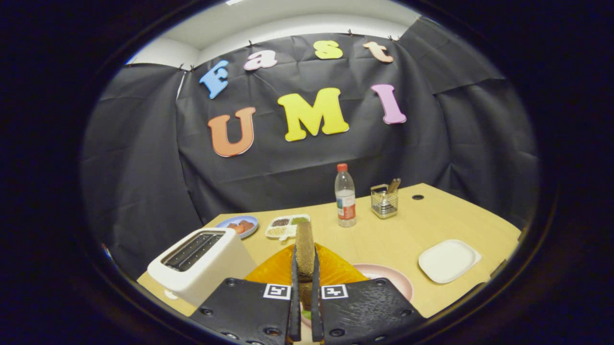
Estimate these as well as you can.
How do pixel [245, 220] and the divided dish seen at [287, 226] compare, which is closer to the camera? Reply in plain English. In the comparison between pixel [245, 220] and the divided dish seen at [287, 226], the closer to the camera is the divided dish seen at [287, 226].
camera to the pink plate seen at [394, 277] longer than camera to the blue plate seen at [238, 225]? no
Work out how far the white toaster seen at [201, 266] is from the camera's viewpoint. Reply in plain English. The depth of the white toaster seen at [201, 266] is 5.0 in.
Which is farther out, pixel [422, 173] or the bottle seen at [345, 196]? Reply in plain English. Between pixel [422, 173] and the bottle seen at [345, 196], the greater distance from the camera belongs to pixel [422, 173].
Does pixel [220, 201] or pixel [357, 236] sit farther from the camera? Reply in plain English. In this photo, of pixel [220, 201] and pixel [357, 236], the more distant one is pixel [220, 201].
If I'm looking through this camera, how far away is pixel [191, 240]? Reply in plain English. Pixel [191, 240] lies at roughly 7.9 in from the camera.
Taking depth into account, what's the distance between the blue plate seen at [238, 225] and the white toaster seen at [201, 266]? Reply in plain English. Measured point to point, the blue plate seen at [238, 225] and the white toaster seen at [201, 266] are 18.2 in apart.
